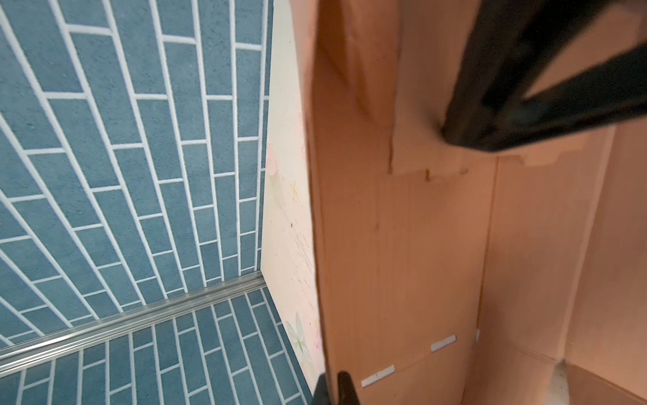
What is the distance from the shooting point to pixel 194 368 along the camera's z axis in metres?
0.535

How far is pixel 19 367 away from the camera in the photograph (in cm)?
48.3

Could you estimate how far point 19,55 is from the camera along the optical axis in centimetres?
29.0

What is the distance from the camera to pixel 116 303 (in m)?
0.541

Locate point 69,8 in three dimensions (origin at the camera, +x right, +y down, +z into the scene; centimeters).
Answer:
(-24.6, -17.5, 28.8)

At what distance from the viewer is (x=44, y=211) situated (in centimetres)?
38.1

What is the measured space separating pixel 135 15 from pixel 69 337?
57.0cm

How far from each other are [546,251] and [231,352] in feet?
2.018

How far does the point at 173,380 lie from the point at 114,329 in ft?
0.526

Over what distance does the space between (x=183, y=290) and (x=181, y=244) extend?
0.149m

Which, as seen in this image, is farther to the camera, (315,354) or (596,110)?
(315,354)

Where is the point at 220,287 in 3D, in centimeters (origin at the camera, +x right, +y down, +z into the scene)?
(-25.5, 20.1, 65.3)

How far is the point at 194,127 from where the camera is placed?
0.409m

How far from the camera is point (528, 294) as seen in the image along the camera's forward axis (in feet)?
0.449

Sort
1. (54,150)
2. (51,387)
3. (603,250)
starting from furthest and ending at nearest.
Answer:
(51,387) > (54,150) > (603,250)

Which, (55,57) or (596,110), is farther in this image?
(55,57)

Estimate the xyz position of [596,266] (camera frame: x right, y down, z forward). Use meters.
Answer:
(0.124, 0.027, 0.113)

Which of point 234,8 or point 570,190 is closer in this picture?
point 570,190

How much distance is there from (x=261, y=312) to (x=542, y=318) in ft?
2.031

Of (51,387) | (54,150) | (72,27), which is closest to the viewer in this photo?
(72,27)

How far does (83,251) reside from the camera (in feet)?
1.451

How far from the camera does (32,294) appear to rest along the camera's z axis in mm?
445

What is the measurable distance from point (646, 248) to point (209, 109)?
445 millimetres
